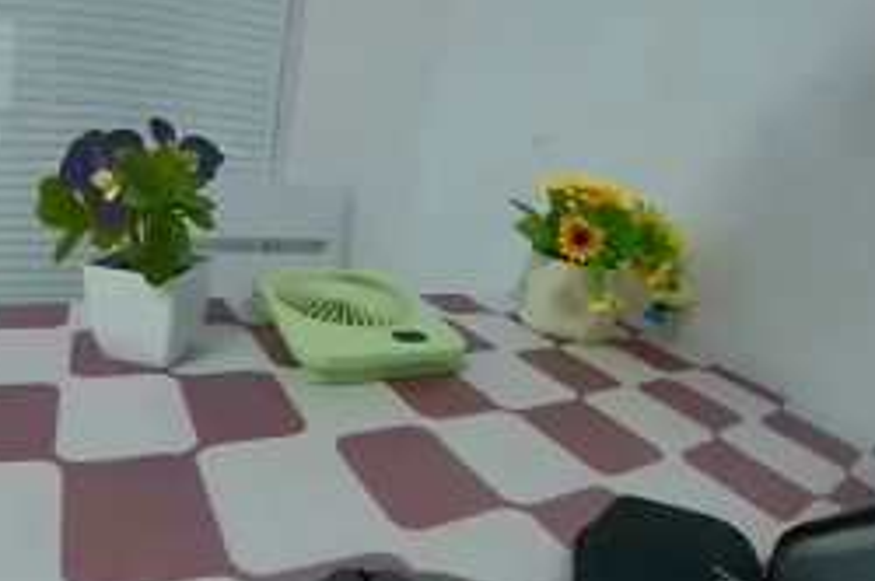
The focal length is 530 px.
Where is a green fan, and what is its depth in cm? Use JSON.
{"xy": [344, 323], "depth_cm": 37.3}
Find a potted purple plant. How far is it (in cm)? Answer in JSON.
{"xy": [134, 197], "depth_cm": 27.8}
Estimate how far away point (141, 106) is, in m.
0.739
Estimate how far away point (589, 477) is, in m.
0.276
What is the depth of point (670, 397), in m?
0.401
